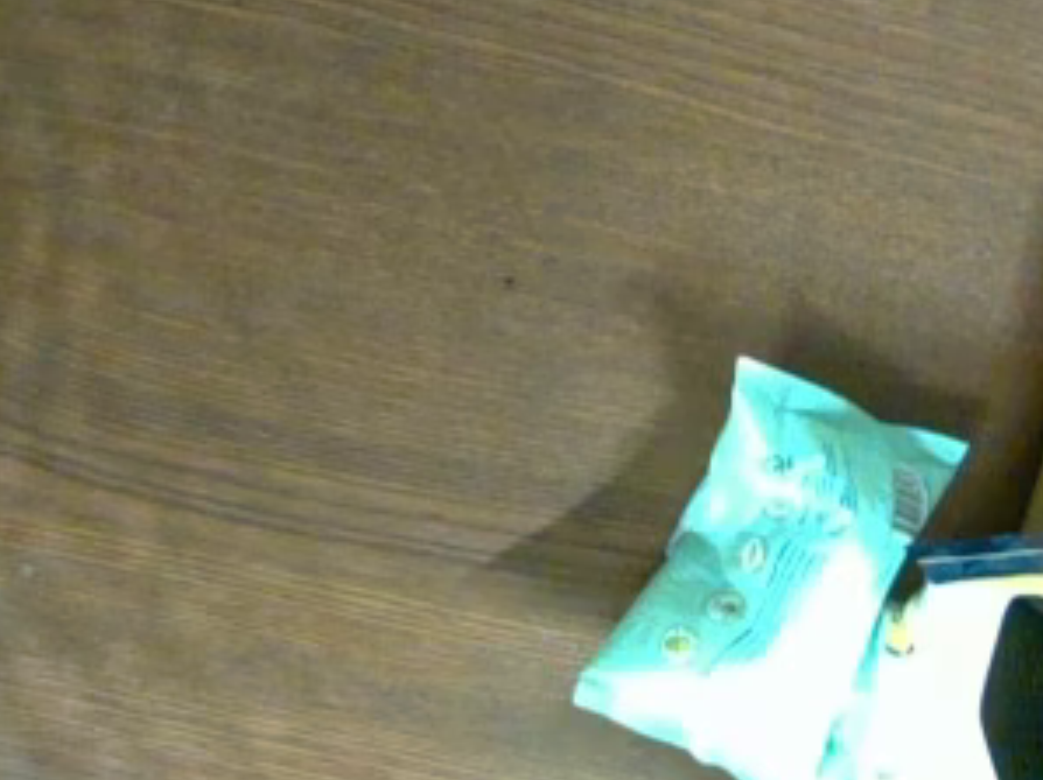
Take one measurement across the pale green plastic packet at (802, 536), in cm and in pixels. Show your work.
Physical span ≈ 11.6 cm
Endpoints: (712, 765), (854, 407)
Span in the image = √((854 − 712)² + (765 − 407)²) = 385 px
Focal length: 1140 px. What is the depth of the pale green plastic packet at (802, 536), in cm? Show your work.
Depth = focal length × physical span ÷ span in the image = 1140 × 11.6 ÷ 385 = 34.3 cm
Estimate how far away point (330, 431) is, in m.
0.373
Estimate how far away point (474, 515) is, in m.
0.375
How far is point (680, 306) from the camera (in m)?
0.382
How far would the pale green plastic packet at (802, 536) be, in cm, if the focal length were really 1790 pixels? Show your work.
Depth = focal length × physical span ÷ span in the image = 1790 × 11.6 ÷ 385 = 53.9 cm
